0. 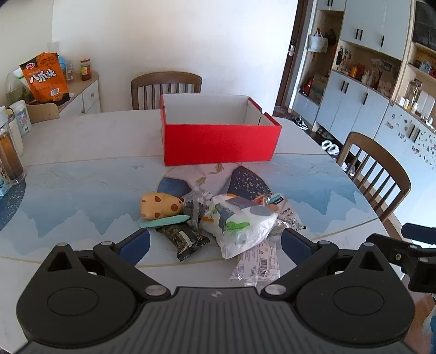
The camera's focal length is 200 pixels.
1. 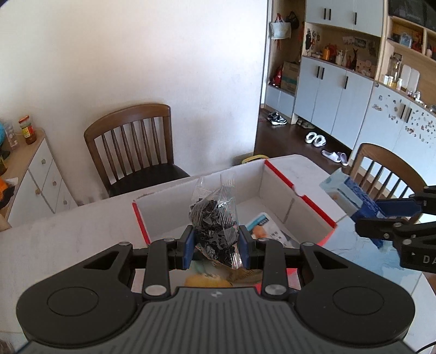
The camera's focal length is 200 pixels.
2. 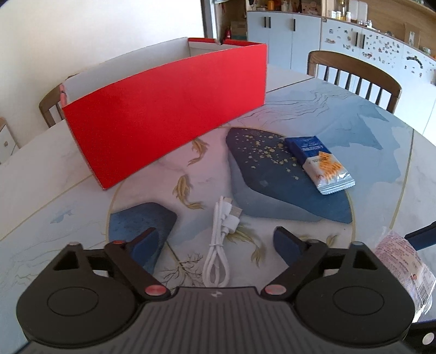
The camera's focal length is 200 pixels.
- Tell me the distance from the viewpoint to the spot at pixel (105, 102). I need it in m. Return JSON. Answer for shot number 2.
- {"answer_m": 0.15}
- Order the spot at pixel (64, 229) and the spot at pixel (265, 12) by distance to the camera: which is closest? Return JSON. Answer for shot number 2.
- {"answer": "spot at pixel (64, 229)"}
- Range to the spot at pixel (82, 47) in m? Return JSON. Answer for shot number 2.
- {"answer_m": 0.69}
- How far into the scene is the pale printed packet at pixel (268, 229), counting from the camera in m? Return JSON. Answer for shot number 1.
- {"answer_m": 0.35}
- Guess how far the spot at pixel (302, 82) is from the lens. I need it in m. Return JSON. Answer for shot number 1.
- {"answer_m": 2.15}
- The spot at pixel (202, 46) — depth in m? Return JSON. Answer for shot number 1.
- {"answer_m": 0.87}
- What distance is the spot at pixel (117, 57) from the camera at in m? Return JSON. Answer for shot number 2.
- {"answer_m": 0.29}
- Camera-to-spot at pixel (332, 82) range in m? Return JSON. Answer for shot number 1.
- {"answer_m": 1.75}
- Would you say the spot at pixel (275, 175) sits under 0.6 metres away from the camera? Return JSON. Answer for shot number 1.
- {"answer": true}
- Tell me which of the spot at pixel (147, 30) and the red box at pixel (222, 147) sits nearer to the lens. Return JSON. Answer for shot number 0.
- {"answer": "red box at pixel (222, 147)"}
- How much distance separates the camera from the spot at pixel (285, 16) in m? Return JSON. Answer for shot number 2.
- {"answer_m": 1.53}
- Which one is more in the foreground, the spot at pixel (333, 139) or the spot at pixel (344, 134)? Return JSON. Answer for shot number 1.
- {"answer": "spot at pixel (344, 134)"}
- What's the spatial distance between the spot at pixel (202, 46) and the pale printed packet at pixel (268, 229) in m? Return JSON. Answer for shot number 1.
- {"answer_m": 0.95}
